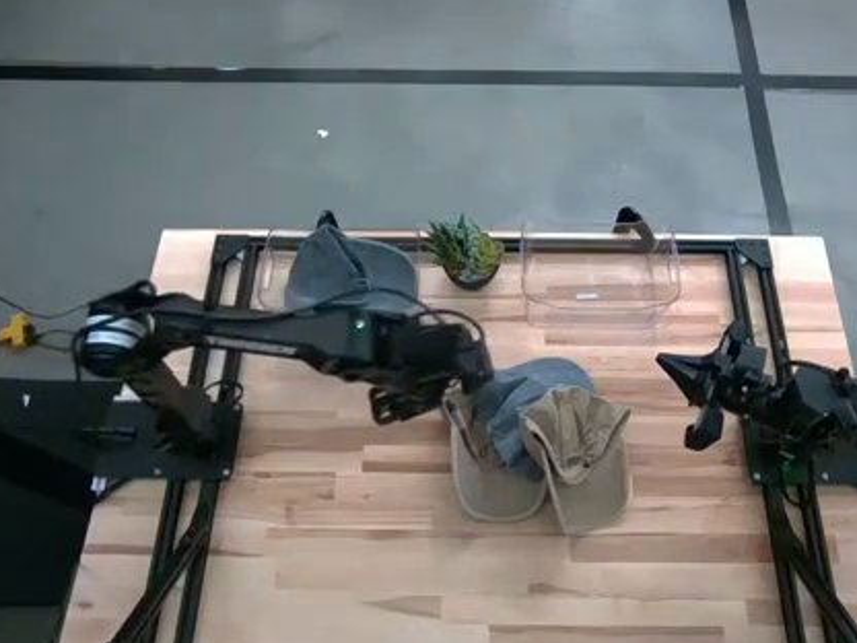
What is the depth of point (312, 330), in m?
0.706
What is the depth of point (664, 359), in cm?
89.3
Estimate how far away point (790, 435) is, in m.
0.859
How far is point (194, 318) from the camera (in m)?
0.663
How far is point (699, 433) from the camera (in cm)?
83.1
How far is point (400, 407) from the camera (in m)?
0.891
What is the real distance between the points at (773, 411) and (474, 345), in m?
0.396
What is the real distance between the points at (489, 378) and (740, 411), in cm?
33.6
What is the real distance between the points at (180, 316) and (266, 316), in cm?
8.4
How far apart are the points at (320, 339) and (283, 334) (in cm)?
3.8
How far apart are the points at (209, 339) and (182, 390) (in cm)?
24.6
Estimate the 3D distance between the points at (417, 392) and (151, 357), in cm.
30.5
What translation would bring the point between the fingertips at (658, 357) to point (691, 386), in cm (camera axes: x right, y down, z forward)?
4.3, 3.9, -0.8
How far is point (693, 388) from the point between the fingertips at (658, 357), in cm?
6.2
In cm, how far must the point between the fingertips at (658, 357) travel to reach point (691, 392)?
6.5
